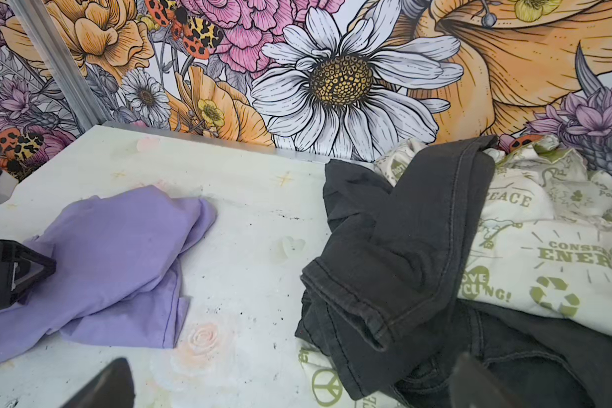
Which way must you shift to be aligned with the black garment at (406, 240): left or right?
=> right
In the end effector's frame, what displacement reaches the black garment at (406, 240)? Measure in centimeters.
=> 11.9 to the right, 11.0 down, 21.4 forward
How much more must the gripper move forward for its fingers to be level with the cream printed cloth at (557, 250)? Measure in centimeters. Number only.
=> 16.4
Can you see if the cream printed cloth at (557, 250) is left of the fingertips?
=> no
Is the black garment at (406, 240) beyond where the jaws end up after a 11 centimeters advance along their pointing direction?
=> yes
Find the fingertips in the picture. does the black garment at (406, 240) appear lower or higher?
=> higher
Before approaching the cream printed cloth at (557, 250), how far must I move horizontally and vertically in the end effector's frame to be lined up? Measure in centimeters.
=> 22.7 to the right, 8.5 down
